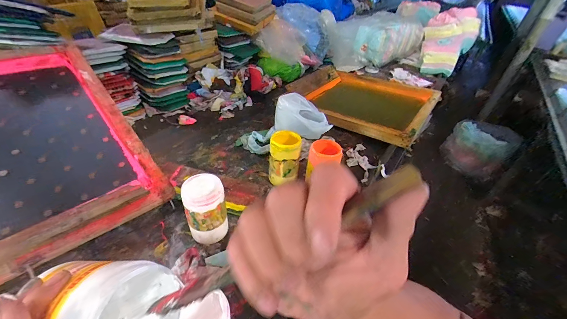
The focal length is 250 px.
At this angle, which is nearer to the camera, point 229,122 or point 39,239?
point 39,239

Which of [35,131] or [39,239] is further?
[35,131]

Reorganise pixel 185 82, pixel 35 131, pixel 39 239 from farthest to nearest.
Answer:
pixel 185 82
pixel 35 131
pixel 39 239

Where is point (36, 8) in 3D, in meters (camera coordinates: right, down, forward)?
(-0.806, -0.492, 0.812)

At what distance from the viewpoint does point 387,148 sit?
103.5 centimetres

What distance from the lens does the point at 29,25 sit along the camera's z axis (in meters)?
0.833

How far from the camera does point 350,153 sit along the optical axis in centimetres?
98.6

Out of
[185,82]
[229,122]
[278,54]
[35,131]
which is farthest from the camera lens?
[278,54]

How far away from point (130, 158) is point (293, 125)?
579 millimetres

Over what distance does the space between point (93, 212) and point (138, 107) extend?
2.237ft

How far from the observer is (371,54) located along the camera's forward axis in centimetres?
186.7

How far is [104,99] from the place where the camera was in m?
0.798

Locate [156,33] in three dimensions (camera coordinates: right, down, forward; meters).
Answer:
(-0.547, -0.545, 1.075)

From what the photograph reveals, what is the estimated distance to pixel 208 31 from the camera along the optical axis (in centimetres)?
130.4

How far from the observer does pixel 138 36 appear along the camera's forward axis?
1040 millimetres

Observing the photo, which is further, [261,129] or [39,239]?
[261,129]

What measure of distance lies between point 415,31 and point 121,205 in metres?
2.365

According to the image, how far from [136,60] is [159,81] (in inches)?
4.41

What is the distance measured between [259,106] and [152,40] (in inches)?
21.47

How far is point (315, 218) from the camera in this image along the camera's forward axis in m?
0.136

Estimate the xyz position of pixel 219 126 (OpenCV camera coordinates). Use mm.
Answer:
(-289, -150, 1123)

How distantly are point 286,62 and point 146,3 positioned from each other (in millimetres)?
773

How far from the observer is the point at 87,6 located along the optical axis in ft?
4.914
